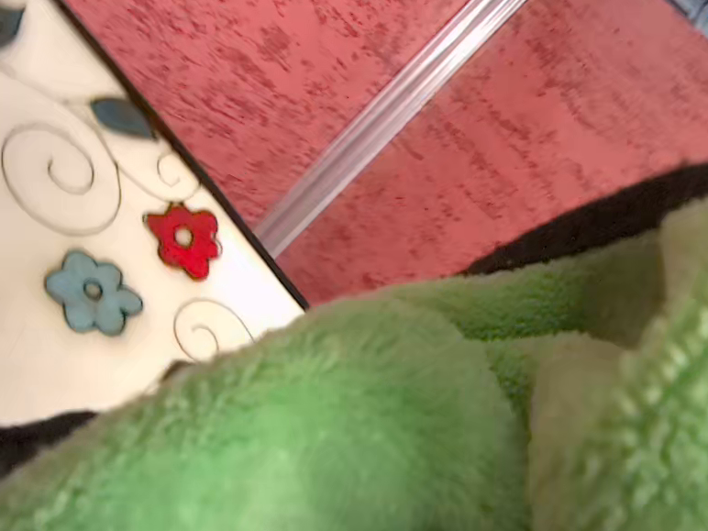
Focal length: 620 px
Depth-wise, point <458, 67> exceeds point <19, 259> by 51.9 cm.
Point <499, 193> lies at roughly 73.9 cm from the camera.
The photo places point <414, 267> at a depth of 77.4 cm.
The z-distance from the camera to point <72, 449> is 8.1 cm.
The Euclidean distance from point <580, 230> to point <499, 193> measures 66.9 cm.
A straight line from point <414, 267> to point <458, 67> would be 24.5 cm long.
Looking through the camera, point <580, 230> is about 9.0 cm away.
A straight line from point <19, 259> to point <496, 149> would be 58.5 cm long.
